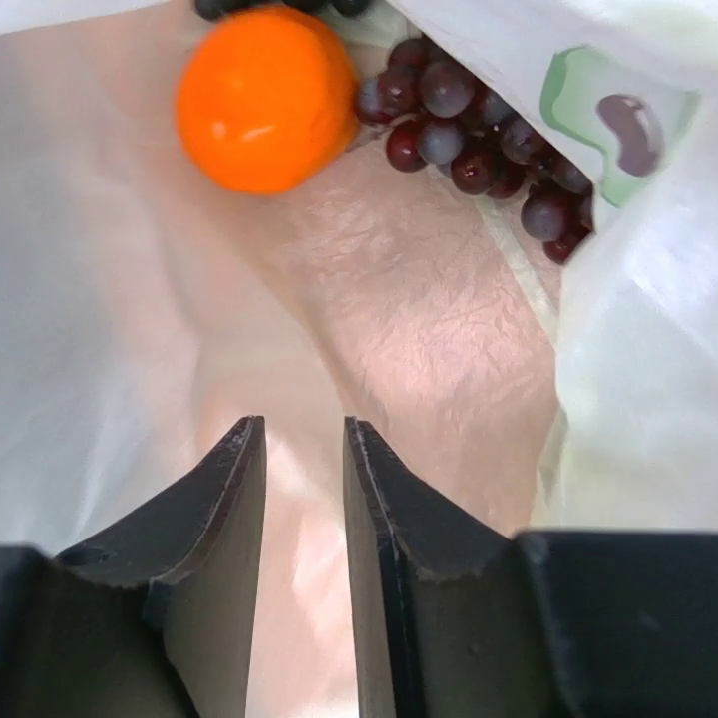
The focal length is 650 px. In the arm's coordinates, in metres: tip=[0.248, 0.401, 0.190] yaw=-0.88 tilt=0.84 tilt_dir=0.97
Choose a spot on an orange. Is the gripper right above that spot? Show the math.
Orange: pixel (267, 97)
Where the gripper would land: (407, 364)
Error right in the image ≈ -0.052 m
Error up in the image ≈ 0.116 m
Image right, in the arm's axes = (cos(yaw), sin(yaw)) = (cos(-0.88), sin(-0.88)) = (0.637, -0.771)
Image up, in the arm's axes = (-sin(yaw), cos(yaw)) = (0.771, 0.637)
Move = error right * image right + error up * image up = -0.052 * (0.637, -0.771) + 0.116 * (0.771, 0.637) = (0.056, 0.114) m
Goal = tip + move = (0.248, 0.401) + (0.056, 0.114) = (0.304, 0.515) m
Length of the move = sqrt(0.056^2 + 0.114^2) = 0.127 m
Lined up (within 0.02 m)? 0.127 >= 0.02, so no
